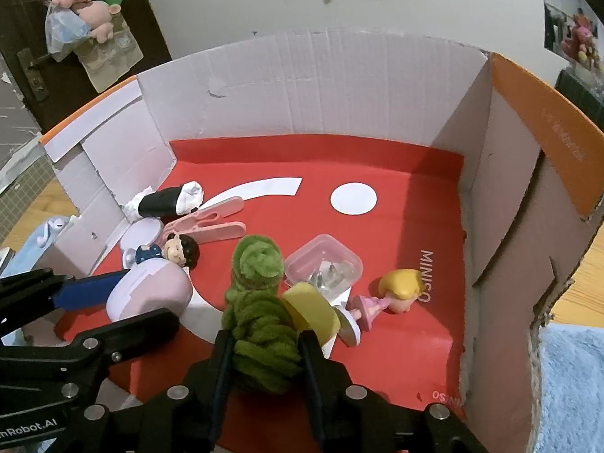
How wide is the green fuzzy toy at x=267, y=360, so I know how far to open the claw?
roughly 29 millimetres
